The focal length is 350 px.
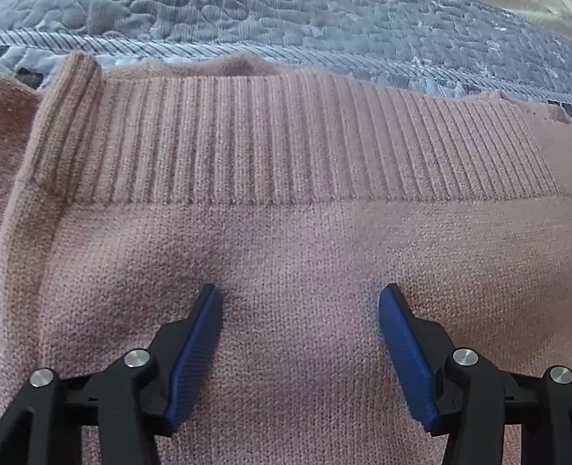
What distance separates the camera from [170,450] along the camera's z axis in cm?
9.5

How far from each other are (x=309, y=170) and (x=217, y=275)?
60 mm

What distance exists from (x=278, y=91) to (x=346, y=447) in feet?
0.520

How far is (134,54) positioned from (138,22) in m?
0.031

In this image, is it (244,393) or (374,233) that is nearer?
(244,393)

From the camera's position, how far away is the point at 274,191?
0.459 ft

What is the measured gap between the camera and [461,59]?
0.884 ft

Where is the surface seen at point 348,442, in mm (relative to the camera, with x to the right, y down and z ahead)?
(22, 77, 108)

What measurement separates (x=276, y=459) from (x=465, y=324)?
0.095 m

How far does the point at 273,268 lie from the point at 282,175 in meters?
0.040

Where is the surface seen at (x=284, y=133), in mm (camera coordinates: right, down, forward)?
(-1, -44, 150)

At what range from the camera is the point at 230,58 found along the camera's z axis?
0.599ft

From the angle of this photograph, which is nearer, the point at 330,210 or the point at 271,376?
the point at 271,376

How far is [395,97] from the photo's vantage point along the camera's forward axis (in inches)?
7.04

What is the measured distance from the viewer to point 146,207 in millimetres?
125

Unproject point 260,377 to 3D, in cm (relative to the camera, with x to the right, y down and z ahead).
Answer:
(-0.9, 5.0, 11.1)

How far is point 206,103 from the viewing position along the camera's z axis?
0.150 meters

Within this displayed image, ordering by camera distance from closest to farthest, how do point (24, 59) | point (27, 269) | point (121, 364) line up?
point (121, 364) < point (27, 269) < point (24, 59)

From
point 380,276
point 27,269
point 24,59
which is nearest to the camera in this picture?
point 27,269

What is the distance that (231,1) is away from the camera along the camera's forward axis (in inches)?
8.99

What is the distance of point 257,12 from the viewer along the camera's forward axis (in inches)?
9.35

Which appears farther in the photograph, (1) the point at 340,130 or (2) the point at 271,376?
(1) the point at 340,130

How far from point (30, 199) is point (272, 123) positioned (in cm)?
11.0
